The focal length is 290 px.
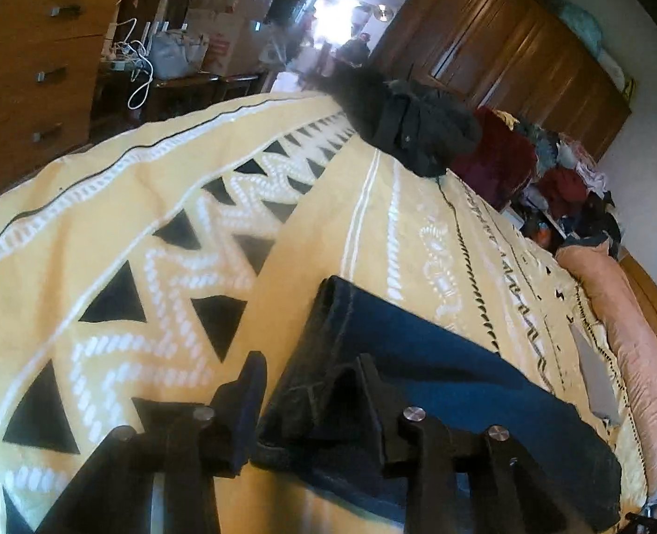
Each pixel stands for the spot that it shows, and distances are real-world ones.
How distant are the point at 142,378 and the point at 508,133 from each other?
1868 mm

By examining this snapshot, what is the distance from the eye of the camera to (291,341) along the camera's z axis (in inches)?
7.29

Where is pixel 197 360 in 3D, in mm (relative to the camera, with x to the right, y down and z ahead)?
(-72, 50, 139)

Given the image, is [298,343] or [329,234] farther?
[329,234]

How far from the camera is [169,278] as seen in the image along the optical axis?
0.535 feet

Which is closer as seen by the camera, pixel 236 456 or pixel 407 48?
pixel 236 456

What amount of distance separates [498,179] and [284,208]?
165.4 centimetres

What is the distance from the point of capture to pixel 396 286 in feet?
1.00

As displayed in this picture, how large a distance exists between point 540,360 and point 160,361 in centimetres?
59.6

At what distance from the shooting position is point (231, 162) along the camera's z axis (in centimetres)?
30.1

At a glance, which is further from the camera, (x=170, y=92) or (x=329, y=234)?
(x=170, y=92)

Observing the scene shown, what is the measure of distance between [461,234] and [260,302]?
548 millimetres

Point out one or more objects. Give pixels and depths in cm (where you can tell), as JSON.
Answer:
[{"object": "dark blue denim pants", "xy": [446, 377]}, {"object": "yellow patterned cotton bedspread", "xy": [138, 237], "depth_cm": 16.8}, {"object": "brown wooden wardrobe", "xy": [502, 55]}]

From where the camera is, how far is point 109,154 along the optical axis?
0.20 m

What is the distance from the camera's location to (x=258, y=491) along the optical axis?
0.11m

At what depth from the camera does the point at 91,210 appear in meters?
0.15

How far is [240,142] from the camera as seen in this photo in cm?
34.6

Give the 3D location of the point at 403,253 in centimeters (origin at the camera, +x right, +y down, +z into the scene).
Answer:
(9.9, -1.9, 37.2)
